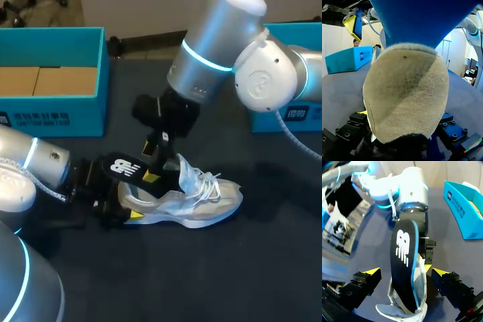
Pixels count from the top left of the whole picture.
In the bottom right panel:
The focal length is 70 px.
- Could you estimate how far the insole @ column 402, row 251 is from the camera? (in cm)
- 12.0 cm
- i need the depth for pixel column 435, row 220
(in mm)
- 307 mm
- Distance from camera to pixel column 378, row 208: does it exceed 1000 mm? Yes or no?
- No
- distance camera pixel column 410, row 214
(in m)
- 0.169 m
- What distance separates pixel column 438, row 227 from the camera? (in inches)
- 11.2 in
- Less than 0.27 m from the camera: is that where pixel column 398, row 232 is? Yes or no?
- Yes
